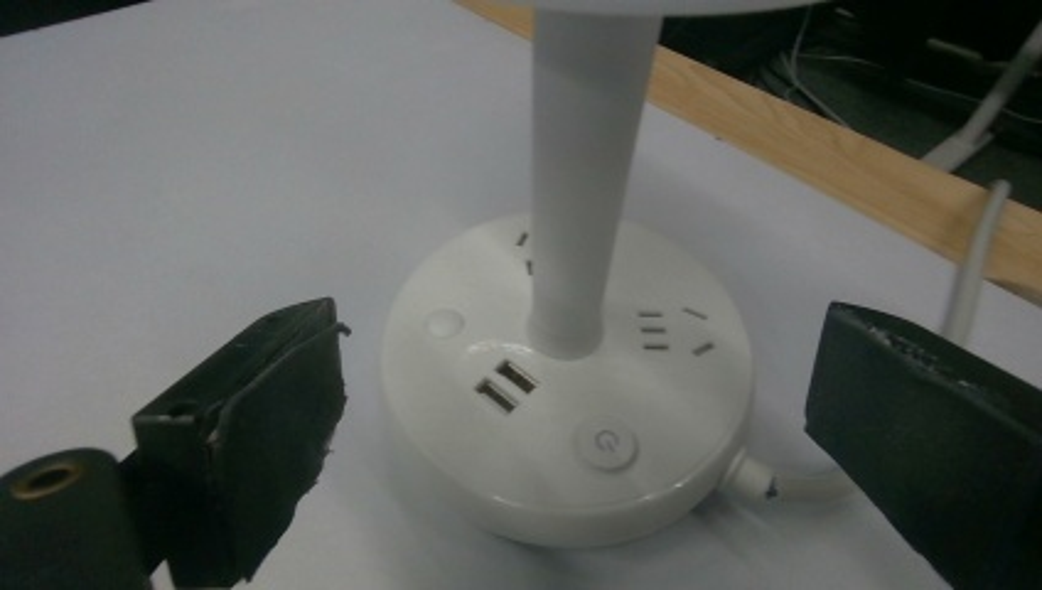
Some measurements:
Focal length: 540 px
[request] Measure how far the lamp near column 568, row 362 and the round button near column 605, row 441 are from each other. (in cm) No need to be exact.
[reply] 3
